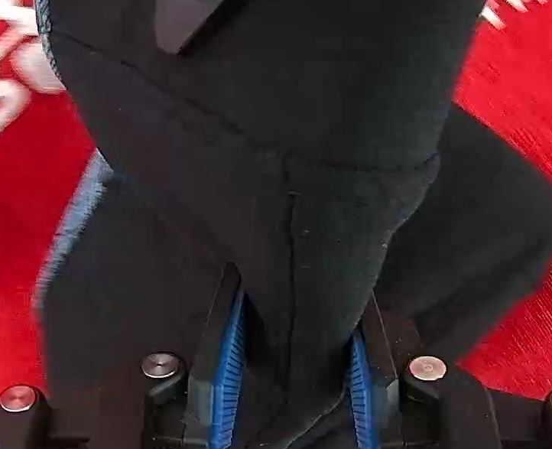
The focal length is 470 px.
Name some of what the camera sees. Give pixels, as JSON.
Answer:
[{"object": "black pants", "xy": [293, 123]}]

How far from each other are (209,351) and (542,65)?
25.9cm

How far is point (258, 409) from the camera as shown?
12.4 centimetres

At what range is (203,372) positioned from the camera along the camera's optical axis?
83 mm

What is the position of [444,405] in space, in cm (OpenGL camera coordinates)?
(2.7, -3.1, -7.0)

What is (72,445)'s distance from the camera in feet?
0.242

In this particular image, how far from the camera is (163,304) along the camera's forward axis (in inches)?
5.37

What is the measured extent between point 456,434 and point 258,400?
0.234ft

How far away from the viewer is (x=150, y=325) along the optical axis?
0.136m

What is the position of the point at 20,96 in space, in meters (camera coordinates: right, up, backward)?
(-0.190, 0.087, -0.301)

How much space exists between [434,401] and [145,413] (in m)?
0.048

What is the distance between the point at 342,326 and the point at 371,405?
0.032 meters

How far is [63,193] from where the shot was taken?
368mm

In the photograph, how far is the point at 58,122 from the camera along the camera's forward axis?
32.3 cm

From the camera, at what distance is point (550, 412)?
0.214 feet
